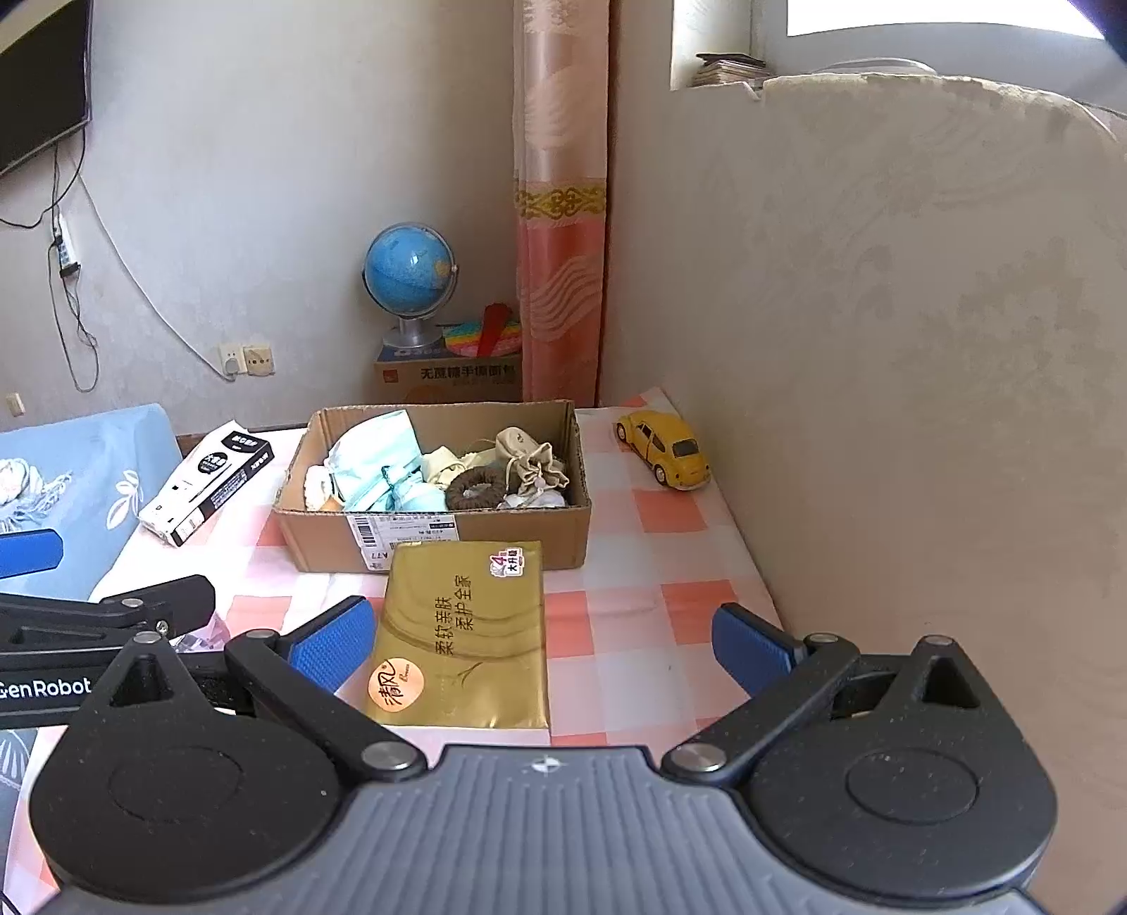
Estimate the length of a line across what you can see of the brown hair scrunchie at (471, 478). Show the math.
Physical span: about 4.5 cm
Opposite edges: (447, 489), (505, 486)
Span in pixels = sqrt((505 - 447)^2 + (489 - 486)^2) = 58 px
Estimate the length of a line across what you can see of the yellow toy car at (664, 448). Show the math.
Physical span: about 5.2 cm
Opposite edges: (648, 464), (688, 426)
Span in pixels = sqrt((688 - 648)^2 + (464 - 426)^2) = 55 px
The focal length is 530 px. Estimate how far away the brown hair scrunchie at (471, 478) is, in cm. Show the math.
Depth = focal length * physical span / span in pixels = 530 * 4.5 / 58 = 41.1 cm
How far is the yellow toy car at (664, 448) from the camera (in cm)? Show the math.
Depth = focal length * physical span / span in pixels = 530 * 5.2 / 55 = 50.1 cm
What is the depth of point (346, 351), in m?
1.311
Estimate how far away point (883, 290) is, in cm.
22.5
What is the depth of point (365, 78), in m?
0.889
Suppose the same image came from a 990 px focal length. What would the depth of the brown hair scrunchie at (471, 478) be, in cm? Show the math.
Depth = focal length * physical span / span in pixels = 990 * 4.5 / 58 = 76.8 cm
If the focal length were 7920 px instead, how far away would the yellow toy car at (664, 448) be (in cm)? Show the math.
Depth = focal length * physical span / span in pixels = 7920 * 5.2 / 55 = 748.8 cm
